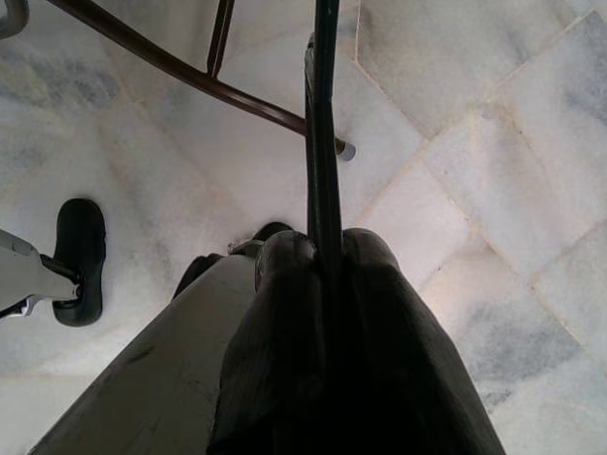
Relative to the camera, point (x=537, y=189) sits at a depth of 62.3 cm.
In the real scene, point (x=441, y=245) and point (x=123, y=145) are separated by 51.5 cm, point to point.
Looking through the camera, point (x=135, y=174) is about 61.4 cm away.
The scene depth at point (x=378, y=23) is 60.9 cm.
Relative to the camera, point (x=477, y=177) sits at a depth of 62.2 cm.
